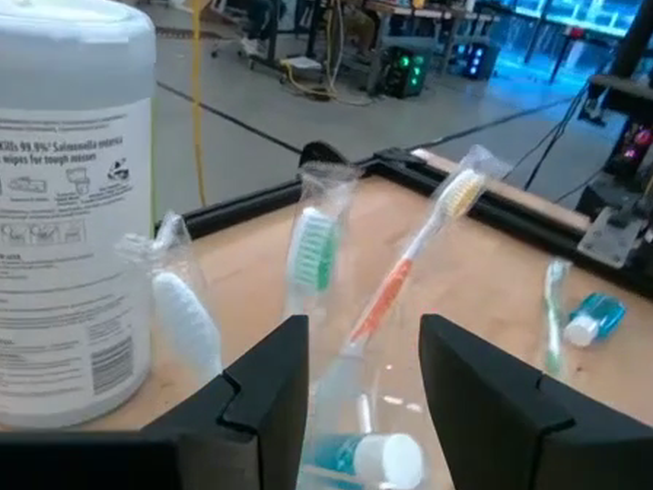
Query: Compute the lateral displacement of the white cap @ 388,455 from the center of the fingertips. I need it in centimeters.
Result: Right: 1.9cm.
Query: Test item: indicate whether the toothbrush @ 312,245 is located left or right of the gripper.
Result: Left.
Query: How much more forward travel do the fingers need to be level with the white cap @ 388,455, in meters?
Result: About 0.059m.
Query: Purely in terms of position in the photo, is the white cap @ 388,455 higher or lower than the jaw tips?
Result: Lower.
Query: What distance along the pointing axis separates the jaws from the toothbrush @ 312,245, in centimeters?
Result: About 7.6cm.
